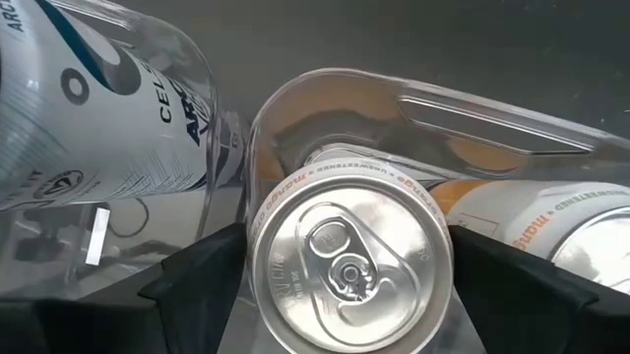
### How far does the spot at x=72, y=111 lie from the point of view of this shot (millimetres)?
Roughly 71 mm.

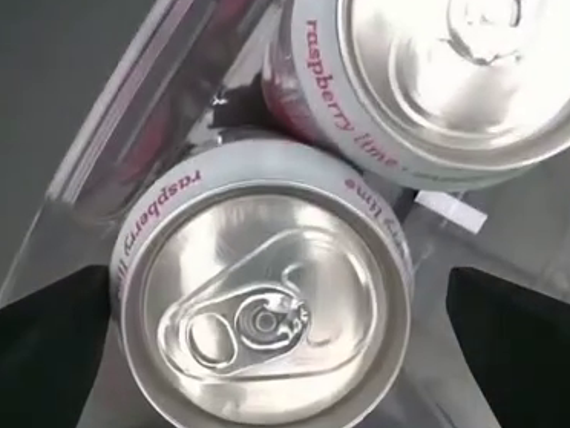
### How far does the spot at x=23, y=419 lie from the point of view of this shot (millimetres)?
Roughly 68 mm.

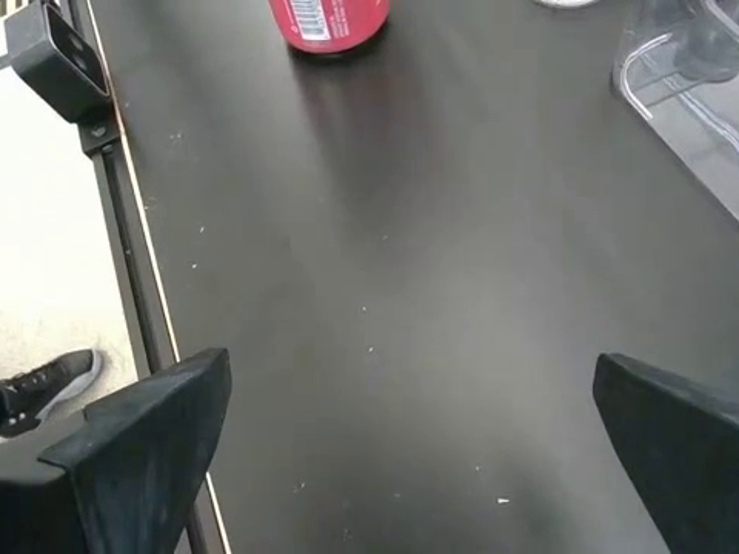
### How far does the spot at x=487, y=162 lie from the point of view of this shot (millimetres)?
Roughly 245 mm.

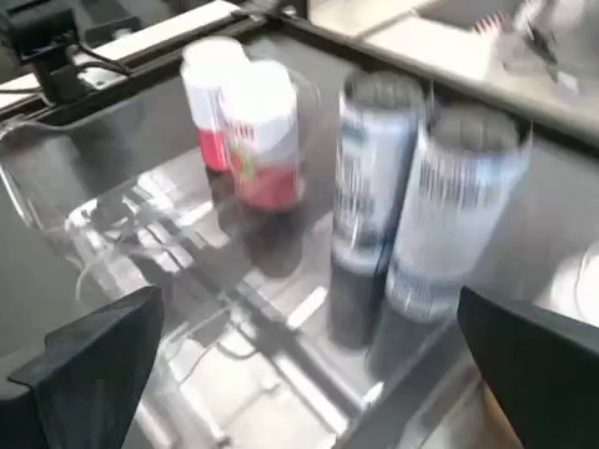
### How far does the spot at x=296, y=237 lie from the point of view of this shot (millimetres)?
Roughly 383 mm.

